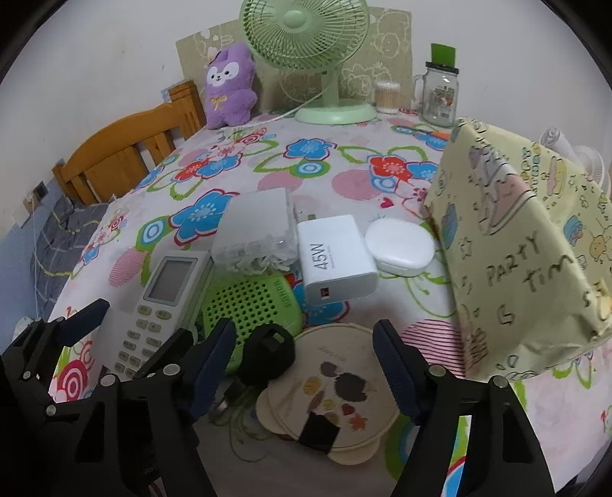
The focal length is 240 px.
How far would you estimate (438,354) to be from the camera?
119 mm

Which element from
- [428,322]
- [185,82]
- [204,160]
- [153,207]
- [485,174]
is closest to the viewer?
[485,174]

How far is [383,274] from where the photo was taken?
0.535ft

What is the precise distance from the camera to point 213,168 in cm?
31.4

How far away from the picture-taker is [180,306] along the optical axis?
13.3cm

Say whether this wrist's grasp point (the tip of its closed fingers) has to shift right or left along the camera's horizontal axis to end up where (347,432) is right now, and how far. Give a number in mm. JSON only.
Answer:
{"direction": "right", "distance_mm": 20}

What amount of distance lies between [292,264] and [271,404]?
0.09 meters

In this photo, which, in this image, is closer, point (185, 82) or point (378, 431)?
point (378, 431)

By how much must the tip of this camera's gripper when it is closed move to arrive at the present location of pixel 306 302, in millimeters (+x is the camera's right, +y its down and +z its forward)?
(0, -11, 21)

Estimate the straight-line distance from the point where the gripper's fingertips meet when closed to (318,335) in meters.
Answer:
0.009

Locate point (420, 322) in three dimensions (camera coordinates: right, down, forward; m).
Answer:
(0.075, 0.039, 0.136)

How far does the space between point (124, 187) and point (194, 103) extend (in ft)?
1.59

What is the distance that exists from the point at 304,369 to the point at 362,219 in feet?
0.45

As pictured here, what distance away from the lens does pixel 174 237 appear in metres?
0.22

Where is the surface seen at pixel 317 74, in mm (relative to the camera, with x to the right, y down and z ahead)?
(32, -453, 436)

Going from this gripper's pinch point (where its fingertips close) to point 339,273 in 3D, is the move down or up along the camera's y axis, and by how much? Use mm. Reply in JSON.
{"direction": "up", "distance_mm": 30}

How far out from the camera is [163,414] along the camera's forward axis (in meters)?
0.05

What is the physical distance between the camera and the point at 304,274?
142 millimetres

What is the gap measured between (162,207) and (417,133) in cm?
42.7

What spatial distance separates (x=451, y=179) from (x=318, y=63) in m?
0.32

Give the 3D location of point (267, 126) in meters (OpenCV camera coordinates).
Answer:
(-0.074, -0.273, 0.414)

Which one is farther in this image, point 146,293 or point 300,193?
point 300,193

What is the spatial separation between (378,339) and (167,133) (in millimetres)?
767

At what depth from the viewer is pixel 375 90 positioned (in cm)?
40.4

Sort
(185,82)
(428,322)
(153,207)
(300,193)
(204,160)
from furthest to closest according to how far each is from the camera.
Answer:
1. (185,82)
2. (204,160)
3. (153,207)
4. (300,193)
5. (428,322)

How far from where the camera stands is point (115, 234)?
24.6 centimetres
